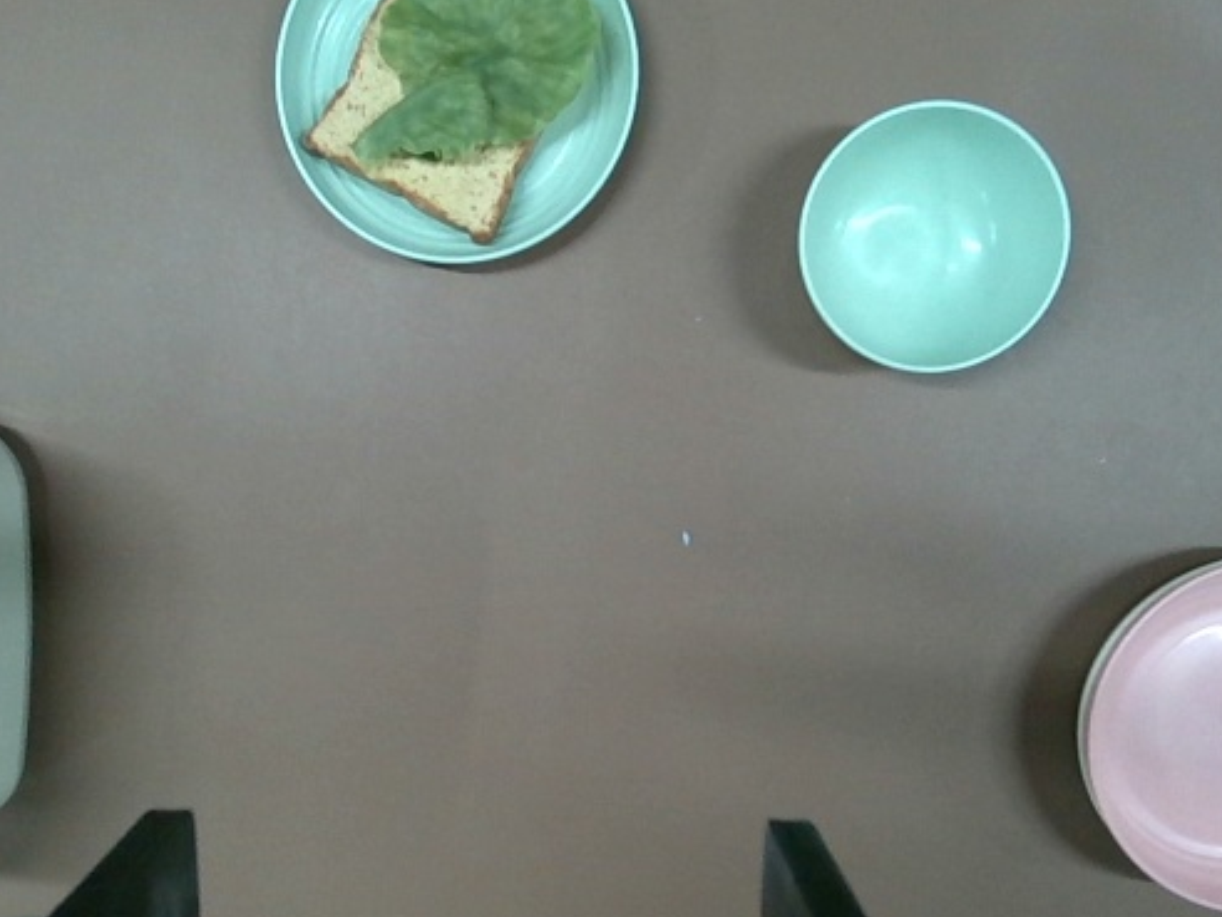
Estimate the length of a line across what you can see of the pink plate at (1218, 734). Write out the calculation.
True size ≈ 18.8 cm
Opposite edges: (1203, 567), (1203, 905)
Size in the image = 905 − 567 = 338 px
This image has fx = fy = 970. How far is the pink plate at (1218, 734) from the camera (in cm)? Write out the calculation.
Distance from the camera = focal length × true size ÷ size in the image = 970 × 18.8 ÷ 338 = 54.0 cm
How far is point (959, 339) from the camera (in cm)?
50.7
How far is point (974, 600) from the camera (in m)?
0.550
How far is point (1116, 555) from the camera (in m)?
0.541
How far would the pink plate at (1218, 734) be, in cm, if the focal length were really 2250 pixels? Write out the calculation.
Distance from the camera = focal length × true size ÷ size in the image = 2250 × 18.8 ÷ 338 = 125.1 cm
